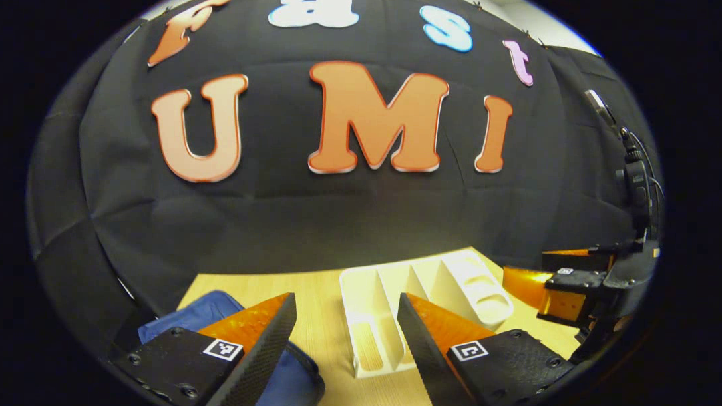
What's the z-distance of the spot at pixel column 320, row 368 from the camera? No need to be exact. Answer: about 340 mm
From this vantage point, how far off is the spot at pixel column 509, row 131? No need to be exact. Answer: about 620 mm
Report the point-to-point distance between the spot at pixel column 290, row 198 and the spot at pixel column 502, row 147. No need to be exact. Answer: about 759 mm
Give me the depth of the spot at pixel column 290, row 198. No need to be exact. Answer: about 556 mm
